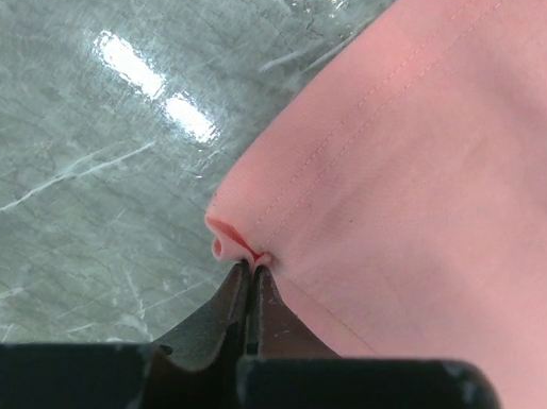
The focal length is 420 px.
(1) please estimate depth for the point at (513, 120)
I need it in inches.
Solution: Approx. 5.9 in.
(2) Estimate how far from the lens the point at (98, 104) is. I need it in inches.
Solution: Approx. 6.1 in.
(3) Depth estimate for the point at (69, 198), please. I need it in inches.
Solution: Approx. 6.7 in.
